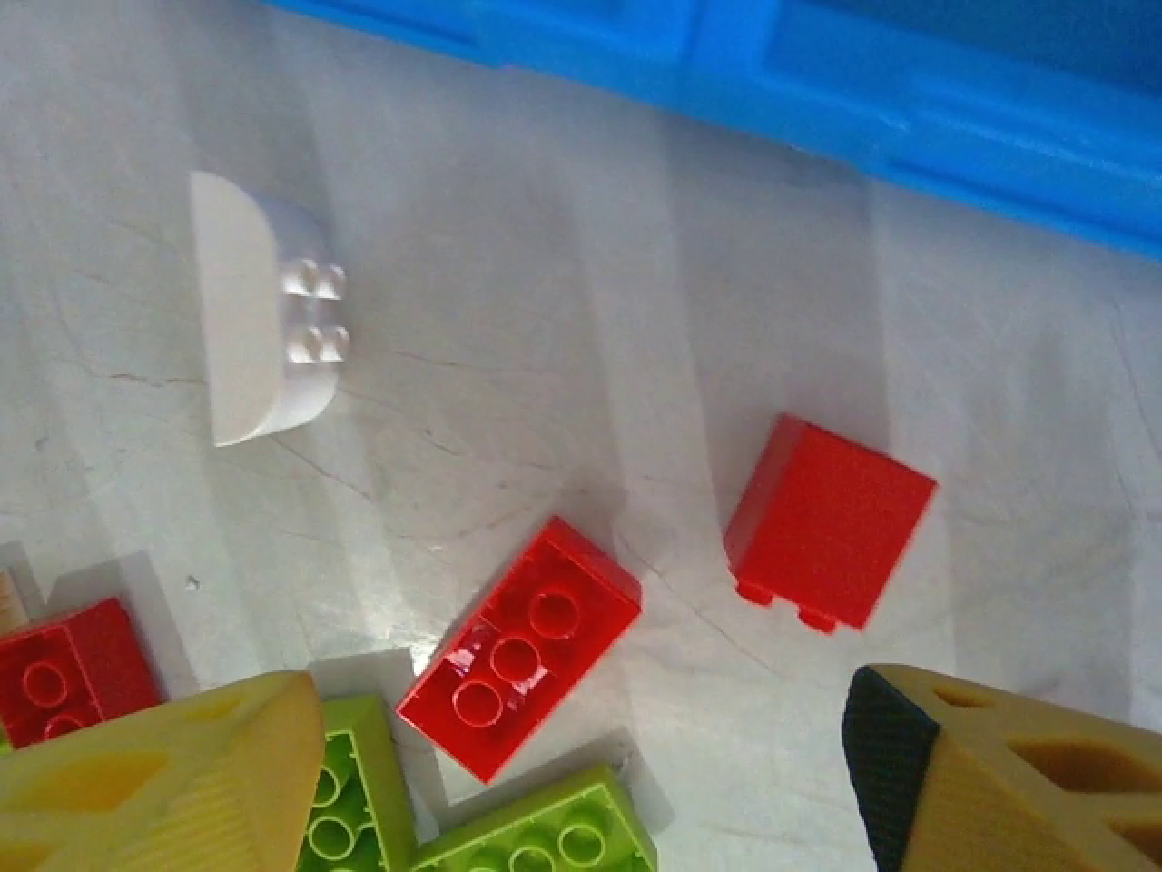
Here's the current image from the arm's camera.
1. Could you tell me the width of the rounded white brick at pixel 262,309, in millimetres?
about 35 millimetres
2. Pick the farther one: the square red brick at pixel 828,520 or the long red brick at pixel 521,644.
the long red brick
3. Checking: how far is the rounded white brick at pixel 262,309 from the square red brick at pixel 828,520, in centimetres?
about 13.7 centimetres
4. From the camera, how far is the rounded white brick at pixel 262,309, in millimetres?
about 164 millimetres
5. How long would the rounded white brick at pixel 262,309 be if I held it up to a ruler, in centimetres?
about 5.6 centimetres
